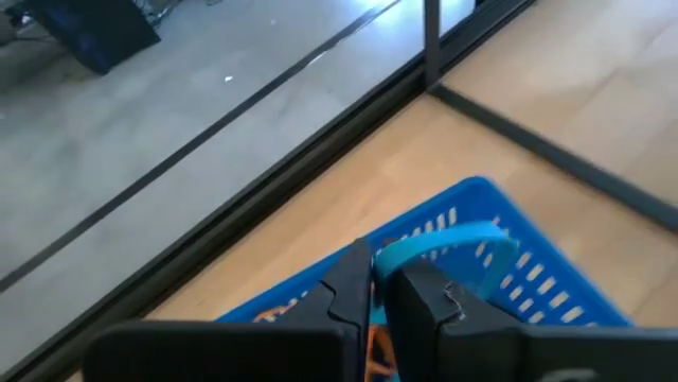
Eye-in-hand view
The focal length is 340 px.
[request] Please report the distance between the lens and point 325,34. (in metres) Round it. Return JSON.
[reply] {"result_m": 1.86}
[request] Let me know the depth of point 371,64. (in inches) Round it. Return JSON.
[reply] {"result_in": 64}
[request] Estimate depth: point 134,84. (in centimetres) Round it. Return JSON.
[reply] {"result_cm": 204}
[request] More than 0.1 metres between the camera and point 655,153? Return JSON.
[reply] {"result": true}
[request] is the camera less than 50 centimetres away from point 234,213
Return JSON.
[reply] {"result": true}
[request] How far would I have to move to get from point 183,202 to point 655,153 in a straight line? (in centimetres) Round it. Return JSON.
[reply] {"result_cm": 150}
